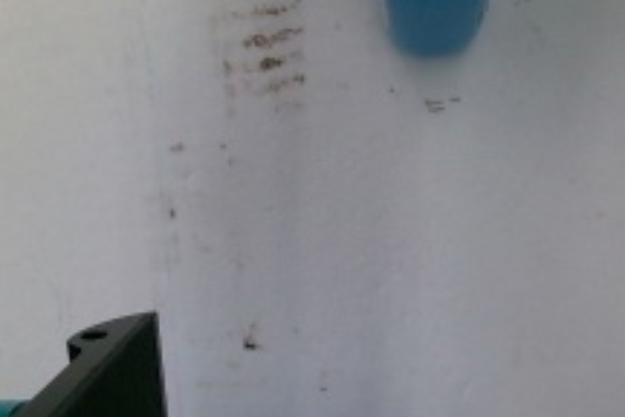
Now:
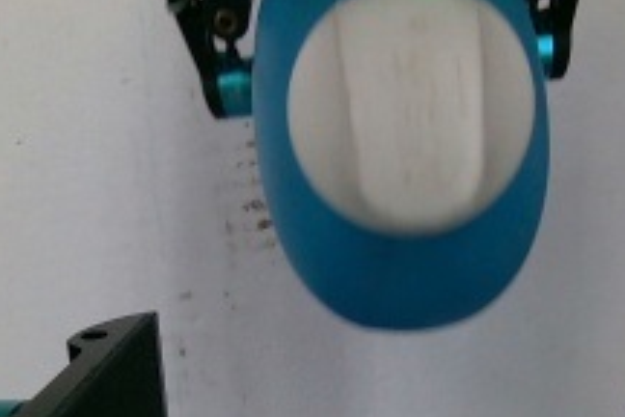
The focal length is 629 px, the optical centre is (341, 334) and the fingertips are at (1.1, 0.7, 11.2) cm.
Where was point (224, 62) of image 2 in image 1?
out of view
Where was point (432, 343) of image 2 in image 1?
[457, 209]
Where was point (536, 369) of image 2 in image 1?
[578, 242]
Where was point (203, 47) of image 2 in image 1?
out of view
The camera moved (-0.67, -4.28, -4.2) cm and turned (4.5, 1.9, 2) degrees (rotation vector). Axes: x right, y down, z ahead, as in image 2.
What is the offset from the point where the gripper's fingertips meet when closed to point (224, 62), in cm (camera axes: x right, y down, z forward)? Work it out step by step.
Same point in image 1: out of view, so can't triangulate
Depth by eye ≈ 15.8 cm
Right of the camera = (x − centre x) × depth / focal length = (224 − 341) × 15.8 / 629 = -2.9 cm
Down from the camera = (y − centre y) × depth / focal length = (62 − 334) × 15.8 / 629 = -6.8 cm
Offset = (right, down, depth) − fingertips = (-2.9, -6.8, 15.8) − (1.1, 0.7, 11.2) = (-4.0, -7.5, 4.6) cm
Between the fingers? no
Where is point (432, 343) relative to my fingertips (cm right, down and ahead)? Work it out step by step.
Same point in image 1: (457, 209)
Lens distortion: small
Without the rotation = (457, 209) rotated by (-4.5, -1.9, -2) degrees = (431, 257)
Disparity in y = 257 − 343 = -86 px
Pixels from centre = 257 − 334 = -77 px
Depth = (focal length × move down − pixels from centre × move ahead) / disparity = (629 × (-4.28) − (-77) × (-4.2)) / (-86) = (-2692.12 − 323.4) / (-86) = -3015.52 / (-86) = 35.1 cm
Right of the camera = (x − centre x) × depth / focal length = (432 − 341) × 35.1 / 629 = 5.1 cm
Down from the camera = (y − centre y) × depth / focal length = (343 − 334) × 35.1 / 629 = 0.5 cm
Offset = (right, down, depth) − fingertips = (5.1, 0.5, 35.1) − (1.1, 0.7, 11.2) = (4.0, -0.2, 23.9) cm
Between the fingers? no
